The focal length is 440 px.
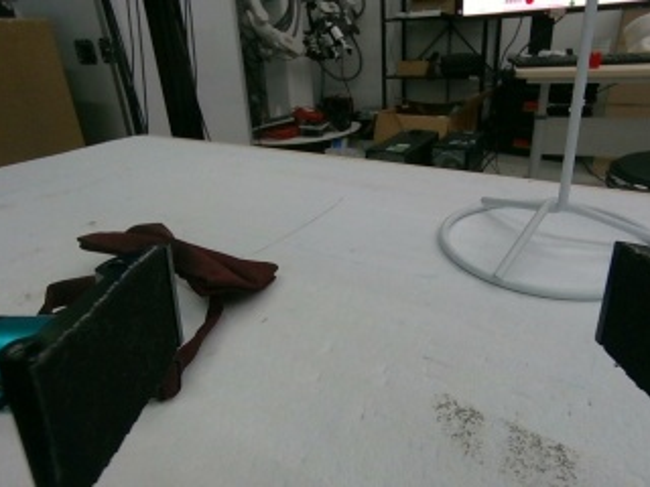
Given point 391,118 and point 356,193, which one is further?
point 391,118

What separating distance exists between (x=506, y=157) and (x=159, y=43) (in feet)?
6.587

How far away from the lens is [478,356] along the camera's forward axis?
19.2cm

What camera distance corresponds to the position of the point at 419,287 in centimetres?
24.6

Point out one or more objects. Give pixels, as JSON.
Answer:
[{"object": "bow tie", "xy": [185, 262]}]

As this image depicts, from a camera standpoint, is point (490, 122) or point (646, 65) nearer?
point (646, 65)

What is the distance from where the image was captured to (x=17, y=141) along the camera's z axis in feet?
5.618

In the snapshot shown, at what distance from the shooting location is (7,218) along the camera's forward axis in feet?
1.319

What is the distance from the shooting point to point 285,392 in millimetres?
182

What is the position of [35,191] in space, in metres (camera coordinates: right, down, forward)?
(-0.302, -0.054, 0.470)

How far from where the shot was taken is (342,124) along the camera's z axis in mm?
3124

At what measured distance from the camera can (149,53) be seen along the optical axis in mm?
1519

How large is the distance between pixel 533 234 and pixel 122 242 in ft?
0.860

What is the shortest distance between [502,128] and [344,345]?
8.728 ft

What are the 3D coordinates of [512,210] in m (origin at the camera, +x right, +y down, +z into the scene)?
(0.145, -0.026, 0.334)

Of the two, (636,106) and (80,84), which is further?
(80,84)

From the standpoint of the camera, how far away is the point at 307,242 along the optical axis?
12.20 inches

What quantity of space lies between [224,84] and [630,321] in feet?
8.532
